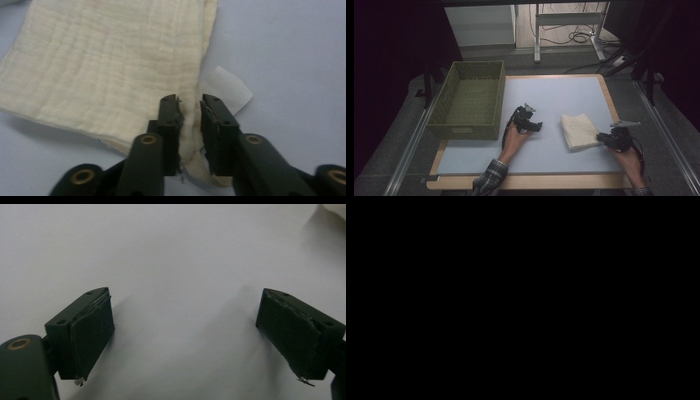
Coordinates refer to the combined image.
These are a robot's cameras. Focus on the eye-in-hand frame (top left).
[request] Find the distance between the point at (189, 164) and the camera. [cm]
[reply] 9.2
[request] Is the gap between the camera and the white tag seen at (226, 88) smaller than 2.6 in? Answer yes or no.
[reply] no
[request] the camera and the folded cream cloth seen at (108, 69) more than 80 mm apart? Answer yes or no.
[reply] yes
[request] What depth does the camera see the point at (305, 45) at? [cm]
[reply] 14.2
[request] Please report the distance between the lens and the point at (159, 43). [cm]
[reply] 14.5
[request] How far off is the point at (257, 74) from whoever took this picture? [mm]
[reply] 137
